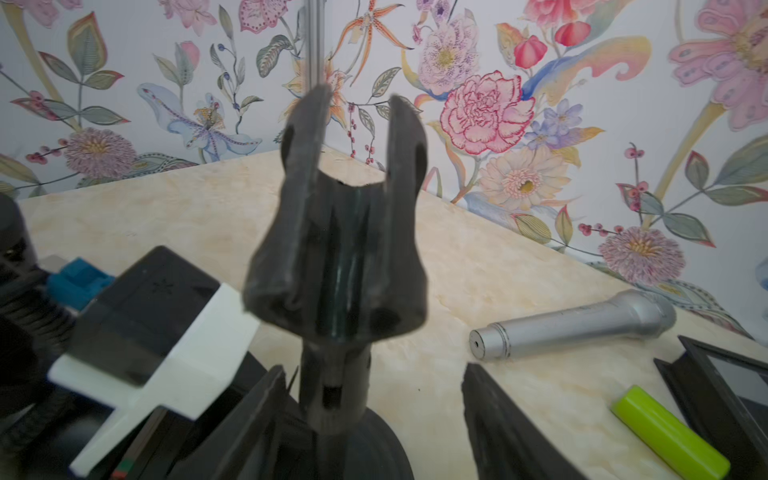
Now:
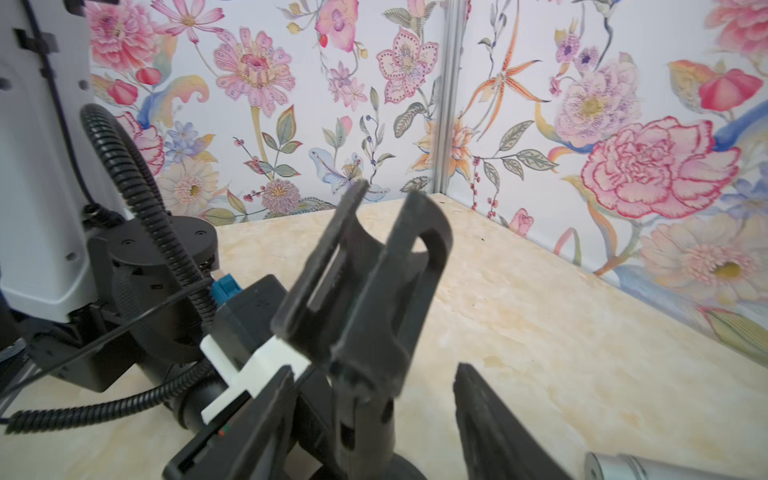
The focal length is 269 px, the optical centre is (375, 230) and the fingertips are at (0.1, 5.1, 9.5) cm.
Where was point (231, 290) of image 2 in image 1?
[91, 280]
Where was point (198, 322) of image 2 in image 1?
[20, 346]
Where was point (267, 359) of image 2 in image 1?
[192, 355]
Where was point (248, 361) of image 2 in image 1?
[159, 368]
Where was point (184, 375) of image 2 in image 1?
[15, 430]
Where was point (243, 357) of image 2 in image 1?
[148, 364]
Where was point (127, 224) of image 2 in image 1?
out of view
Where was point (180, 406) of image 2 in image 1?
[18, 472]
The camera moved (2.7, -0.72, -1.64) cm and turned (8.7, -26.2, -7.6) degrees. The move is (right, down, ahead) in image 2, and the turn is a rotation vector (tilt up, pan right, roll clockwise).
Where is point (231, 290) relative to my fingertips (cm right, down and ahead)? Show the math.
In image 1: (91, 280)
Lens distortion: small
Corrected for the turn = (91, 280) rotated by (-8.7, 26.2, 7.6) degrees = (266, 282)
Parallax in x = 266 − 231 = 35 px
Pixels from centre = 266 − 375 = -109 px
Depth = (focal length × move right − pixels from centre × move ahead) / parallax = (269 × 2.7 − (-109) × (-1.64)) / 35 = (726.3 − 178.76) / 35 = 547.54 / 35 = 15.6 cm
Right of the camera ≈ -8.3 cm
Down from the camera ≈ 3.2 cm
Offset = (right, down, depth) − fingertips = (-8.3, 3.2, 15.6) − (0.1, 5.1, 9.5) = (-8.4, -1.9, 6.1) cm
If I closed now, would that point be between the fingertips? no
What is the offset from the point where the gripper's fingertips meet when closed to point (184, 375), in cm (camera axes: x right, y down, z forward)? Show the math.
In image 1: (15, 430)
Lens distortion: small, but non-square pixels can throw off triangulation
Depth ≈ 17.3 cm
Right of the camera ≈ -12.3 cm
Down from the camera ≈ 8.8 cm
Offset = (right, down, depth) − fingertips = (-12.3, 8.8, 17.3) − (0.1, 5.1, 9.5) = (-12.4, 3.7, 7.8) cm
If I closed now, would that point be between the fingertips? no
